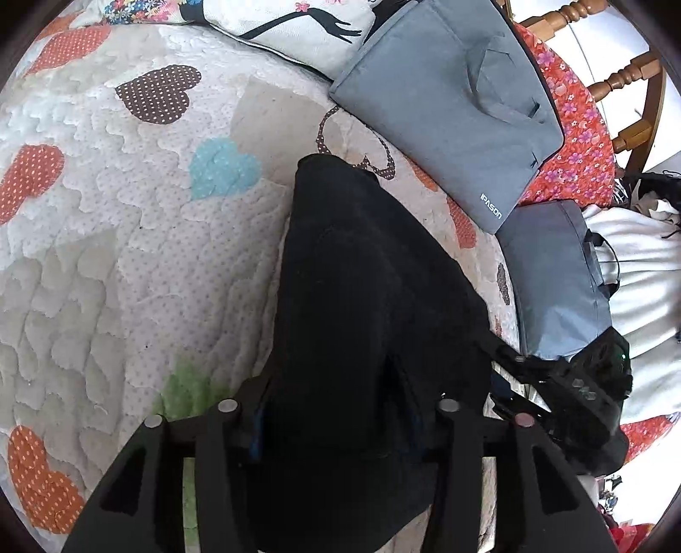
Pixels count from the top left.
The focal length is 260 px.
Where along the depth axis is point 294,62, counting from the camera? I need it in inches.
8.8 in
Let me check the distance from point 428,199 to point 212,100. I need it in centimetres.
26.5 cm
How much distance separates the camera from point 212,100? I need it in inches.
6.0 in
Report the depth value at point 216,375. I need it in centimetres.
11.1 cm
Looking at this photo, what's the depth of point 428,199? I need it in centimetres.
30.3 cm
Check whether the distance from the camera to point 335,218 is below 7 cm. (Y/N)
N
